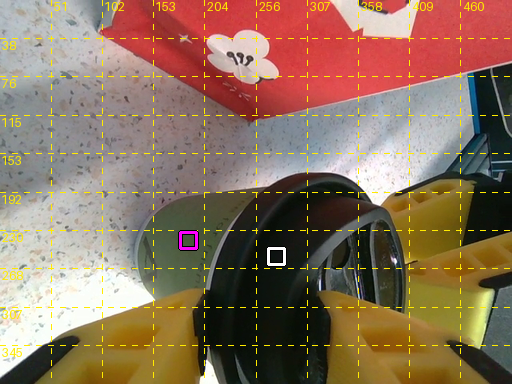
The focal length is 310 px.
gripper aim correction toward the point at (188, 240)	Left 2.8 centimeters / up 0.1 centimeters
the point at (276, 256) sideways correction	Right 0.4 centimeters
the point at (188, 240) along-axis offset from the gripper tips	3.1 centimeters
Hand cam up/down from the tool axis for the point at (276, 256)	Up
